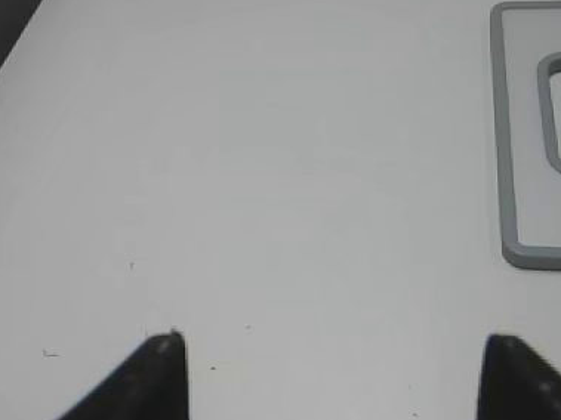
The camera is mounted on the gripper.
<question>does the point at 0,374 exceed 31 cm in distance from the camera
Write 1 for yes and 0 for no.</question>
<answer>1</answer>
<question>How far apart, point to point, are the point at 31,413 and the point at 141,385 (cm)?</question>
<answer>Around 31.1 cm.</answer>
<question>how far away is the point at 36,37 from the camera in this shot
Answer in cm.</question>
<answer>Around 59.2 cm.</answer>
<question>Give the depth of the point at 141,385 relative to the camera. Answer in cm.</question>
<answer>Around 9.9 cm.</answer>
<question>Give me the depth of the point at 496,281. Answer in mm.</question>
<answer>Around 386 mm.</answer>
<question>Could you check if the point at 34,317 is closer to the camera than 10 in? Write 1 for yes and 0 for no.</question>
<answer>0</answer>
